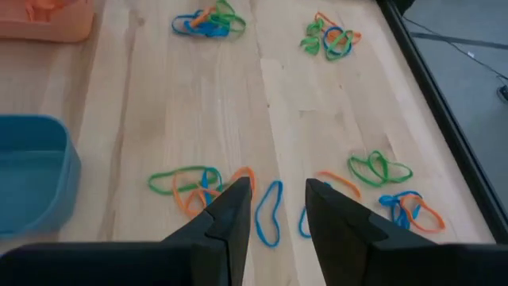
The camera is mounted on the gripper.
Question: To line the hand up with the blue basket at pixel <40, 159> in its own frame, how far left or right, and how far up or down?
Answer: Left by 23.7 cm; down by 5.3 cm

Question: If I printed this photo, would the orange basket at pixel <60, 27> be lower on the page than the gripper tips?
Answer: No

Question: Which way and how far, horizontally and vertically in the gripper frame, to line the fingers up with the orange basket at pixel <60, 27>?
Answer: Left by 25.2 cm; up by 8.1 cm

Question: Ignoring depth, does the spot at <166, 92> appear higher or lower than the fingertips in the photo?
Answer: Higher

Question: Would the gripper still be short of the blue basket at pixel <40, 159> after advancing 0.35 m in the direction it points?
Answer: No

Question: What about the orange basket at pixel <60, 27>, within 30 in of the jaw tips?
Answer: Yes

